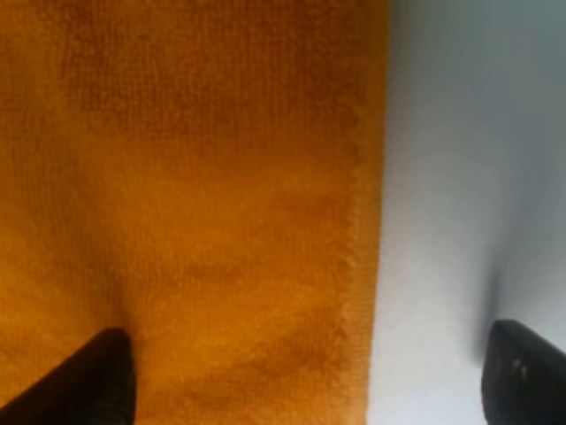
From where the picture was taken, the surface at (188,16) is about ten centimetres away.
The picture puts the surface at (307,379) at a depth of twelve centimetres.
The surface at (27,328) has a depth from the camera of thirteen centimetres.
